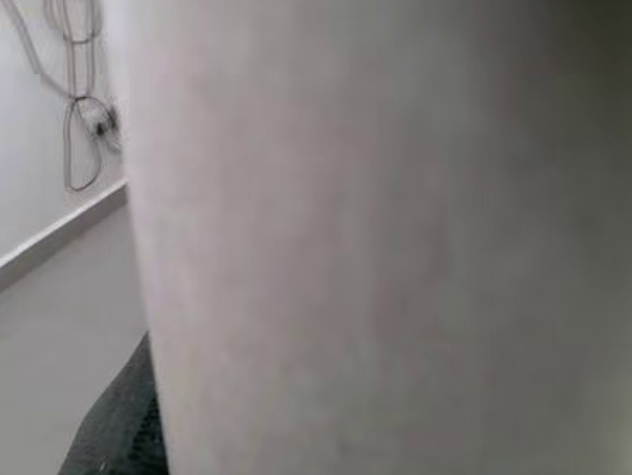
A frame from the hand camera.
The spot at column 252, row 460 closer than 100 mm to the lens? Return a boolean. True
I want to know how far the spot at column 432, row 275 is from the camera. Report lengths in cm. It's roughly 4.7 cm from the lens.
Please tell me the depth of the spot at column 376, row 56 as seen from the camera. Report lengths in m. Roughly 0.037 m from the viewpoint.
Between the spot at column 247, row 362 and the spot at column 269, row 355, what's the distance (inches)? Looks like 0.1 in.
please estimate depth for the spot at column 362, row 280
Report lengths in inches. Looks like 2.0 in.
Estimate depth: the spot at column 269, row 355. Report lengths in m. Looks like 0.056 m.
